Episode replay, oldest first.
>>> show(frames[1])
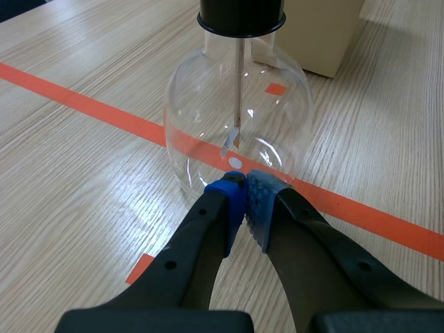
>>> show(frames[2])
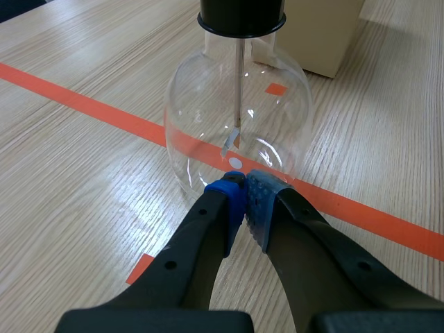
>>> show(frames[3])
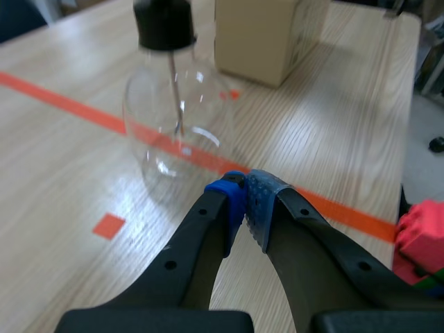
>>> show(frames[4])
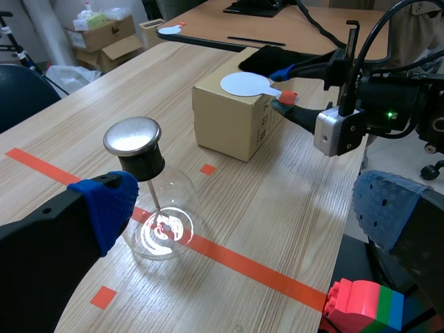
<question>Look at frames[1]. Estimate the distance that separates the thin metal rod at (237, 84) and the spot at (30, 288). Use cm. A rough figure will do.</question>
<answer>17 centimetres</answer>
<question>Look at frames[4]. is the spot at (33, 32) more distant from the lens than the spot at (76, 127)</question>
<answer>yes</answer>
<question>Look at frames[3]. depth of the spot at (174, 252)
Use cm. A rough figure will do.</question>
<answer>7 centimetres</answer>
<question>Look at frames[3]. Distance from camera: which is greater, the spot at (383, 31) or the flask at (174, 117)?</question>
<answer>the spot at (383, 31)</answer>
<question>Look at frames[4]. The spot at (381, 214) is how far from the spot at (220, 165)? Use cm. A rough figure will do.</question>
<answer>34 centimetres</answer>
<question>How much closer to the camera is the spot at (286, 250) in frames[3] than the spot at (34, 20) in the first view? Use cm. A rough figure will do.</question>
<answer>27 centimetres</answer>
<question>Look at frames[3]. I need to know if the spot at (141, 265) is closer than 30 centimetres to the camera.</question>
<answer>yes</answer>
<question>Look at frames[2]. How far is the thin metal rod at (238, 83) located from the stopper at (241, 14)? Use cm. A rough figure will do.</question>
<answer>3 centimetres</answer>
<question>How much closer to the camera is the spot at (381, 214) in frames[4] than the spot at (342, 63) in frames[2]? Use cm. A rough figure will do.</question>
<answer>22 centimetres</answer>
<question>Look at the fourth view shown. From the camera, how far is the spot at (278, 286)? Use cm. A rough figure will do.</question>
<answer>29 centimetres</answer>
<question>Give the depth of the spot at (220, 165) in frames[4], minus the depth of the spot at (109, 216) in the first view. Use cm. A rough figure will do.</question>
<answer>23 centimetres</answer>
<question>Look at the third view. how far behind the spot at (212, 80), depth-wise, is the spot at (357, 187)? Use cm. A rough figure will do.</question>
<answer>4 centimetres</answer>
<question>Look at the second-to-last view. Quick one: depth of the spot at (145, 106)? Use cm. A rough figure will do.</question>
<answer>20 centimetres</answer>
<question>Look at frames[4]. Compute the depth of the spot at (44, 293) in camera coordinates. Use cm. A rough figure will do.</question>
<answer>7 centimetres</answer>
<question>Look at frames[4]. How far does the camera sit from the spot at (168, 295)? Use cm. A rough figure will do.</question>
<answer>29 centimetres</answer>
